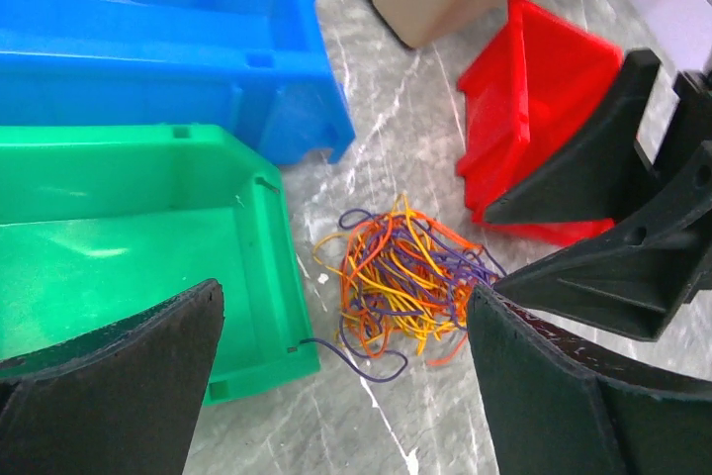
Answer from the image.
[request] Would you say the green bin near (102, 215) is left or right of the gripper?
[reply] left
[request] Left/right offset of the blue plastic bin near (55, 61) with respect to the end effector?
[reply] 103 millimetres left
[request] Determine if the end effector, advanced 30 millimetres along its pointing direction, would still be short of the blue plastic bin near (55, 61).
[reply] yep
